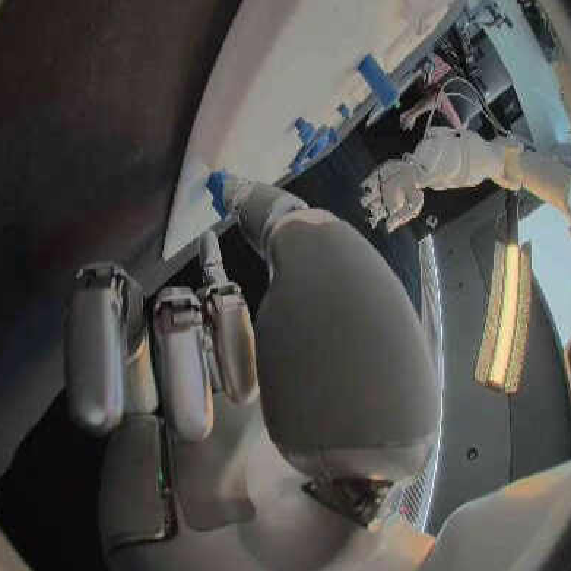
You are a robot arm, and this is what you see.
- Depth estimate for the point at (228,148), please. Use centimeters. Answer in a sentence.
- The distance between the lens and the point at (228,148) is 8.4 centimeters.
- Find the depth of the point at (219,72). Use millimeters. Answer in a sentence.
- The point at (219,72) lies at roughly 58 millimeters from the camera.
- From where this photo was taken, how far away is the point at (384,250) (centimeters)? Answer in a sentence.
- In this image, the depth of the point at (384,250) is roughly 169.1 centimeters.
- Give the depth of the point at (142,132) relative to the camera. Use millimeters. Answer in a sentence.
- Relative to the camera, the point at (142,132) sits at a depth of 56 millimeters.
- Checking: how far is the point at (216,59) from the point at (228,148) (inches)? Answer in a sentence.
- distance from the point at (216,59) to the point at (228,148) is roughly 1.4 inches
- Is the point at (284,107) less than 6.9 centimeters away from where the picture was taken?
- No.
